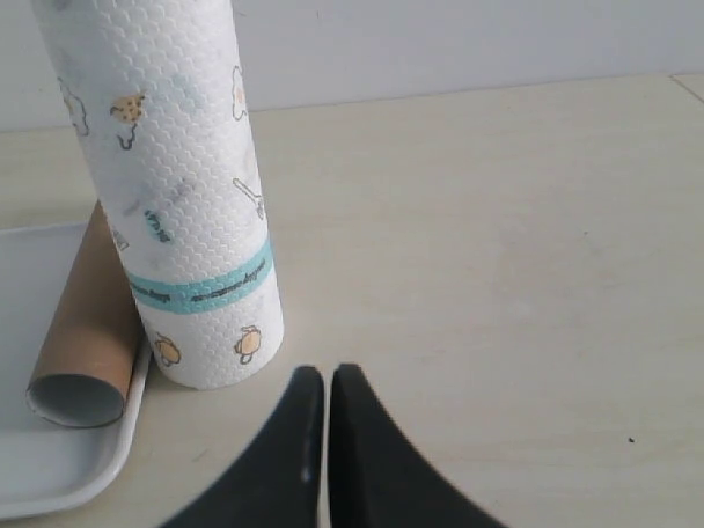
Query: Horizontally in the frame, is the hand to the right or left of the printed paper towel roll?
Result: right
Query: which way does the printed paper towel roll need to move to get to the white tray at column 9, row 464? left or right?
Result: left
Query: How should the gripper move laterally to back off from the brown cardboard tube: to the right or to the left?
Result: right
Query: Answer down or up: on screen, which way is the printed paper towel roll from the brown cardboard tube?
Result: up
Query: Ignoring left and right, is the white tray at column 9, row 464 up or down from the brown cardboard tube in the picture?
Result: down
